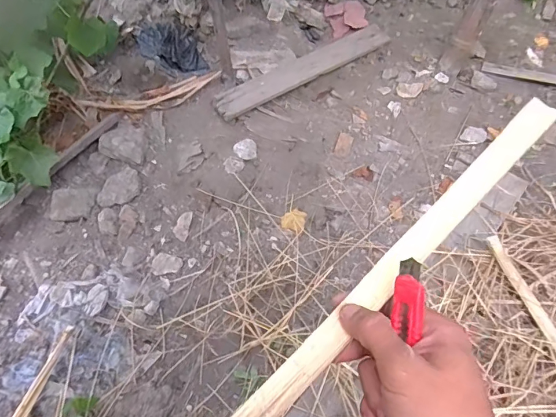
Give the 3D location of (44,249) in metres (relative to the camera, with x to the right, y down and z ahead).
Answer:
(-0.569, 0.101, 1.010)

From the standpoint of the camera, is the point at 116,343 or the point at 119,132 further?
the point at 119,132

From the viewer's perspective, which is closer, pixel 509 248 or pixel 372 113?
pixel 509 248

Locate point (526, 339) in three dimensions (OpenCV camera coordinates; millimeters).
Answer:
(461, 243, 768)

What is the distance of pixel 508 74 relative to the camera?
1.18 metres

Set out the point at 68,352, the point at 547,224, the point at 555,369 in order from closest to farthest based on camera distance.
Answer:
the point at 555,369, the point at 68,352, the point at 547,224

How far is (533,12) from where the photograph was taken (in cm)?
128.9

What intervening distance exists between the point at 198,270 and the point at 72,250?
32.2 cm

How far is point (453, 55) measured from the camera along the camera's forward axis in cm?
118.0

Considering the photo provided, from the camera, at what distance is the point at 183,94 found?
1212 mm

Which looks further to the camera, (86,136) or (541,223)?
(86,136)

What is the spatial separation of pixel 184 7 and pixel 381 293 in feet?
4.08

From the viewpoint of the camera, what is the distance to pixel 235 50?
1.25 m

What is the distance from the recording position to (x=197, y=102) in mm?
1200

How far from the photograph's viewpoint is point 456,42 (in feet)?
3.68

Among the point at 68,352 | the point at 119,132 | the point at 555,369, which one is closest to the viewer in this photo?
the point at 555,369

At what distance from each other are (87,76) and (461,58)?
108.7 cm

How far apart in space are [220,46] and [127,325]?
2.501 ft

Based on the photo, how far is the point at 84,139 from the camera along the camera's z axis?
109.7 cm

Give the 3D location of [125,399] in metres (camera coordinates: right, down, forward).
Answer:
(-0.289, 0.363, 0.785)

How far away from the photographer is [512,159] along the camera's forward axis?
0.32 m

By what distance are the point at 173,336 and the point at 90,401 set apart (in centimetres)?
18.6

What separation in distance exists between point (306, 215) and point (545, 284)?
20.35 inches
